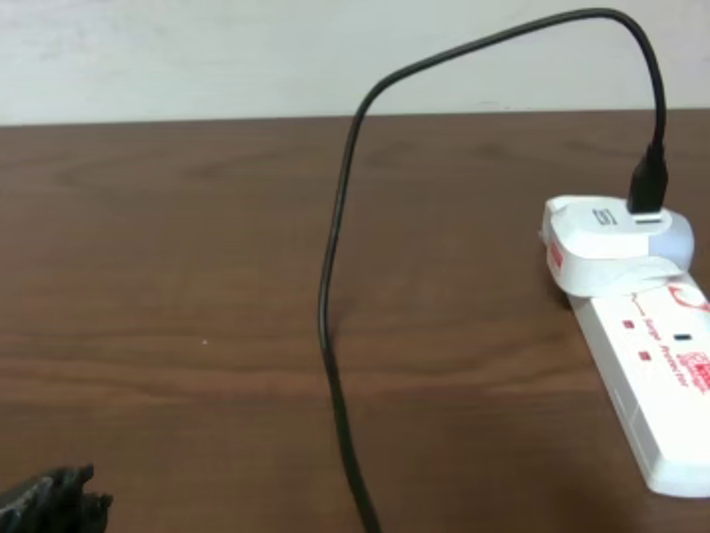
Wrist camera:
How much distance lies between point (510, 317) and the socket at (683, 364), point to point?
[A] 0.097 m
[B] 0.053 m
[A]
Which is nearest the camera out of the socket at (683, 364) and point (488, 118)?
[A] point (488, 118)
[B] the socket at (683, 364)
[B]
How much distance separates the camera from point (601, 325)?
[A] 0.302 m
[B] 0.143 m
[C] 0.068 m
[A]
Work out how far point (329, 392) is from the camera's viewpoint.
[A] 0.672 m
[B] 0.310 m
[B]
